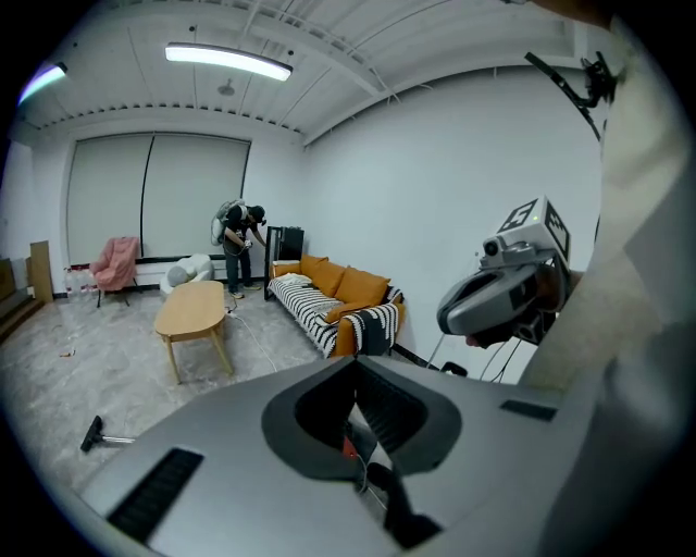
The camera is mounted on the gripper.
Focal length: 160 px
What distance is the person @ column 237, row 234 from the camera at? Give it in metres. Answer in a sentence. The camera is 2.06 m from the person @ column 237, row 234.
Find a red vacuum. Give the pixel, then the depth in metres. I can't answer that: there isn't a red vacuum in the photo.
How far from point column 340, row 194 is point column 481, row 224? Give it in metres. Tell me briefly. About 1.69 m, straight-line.
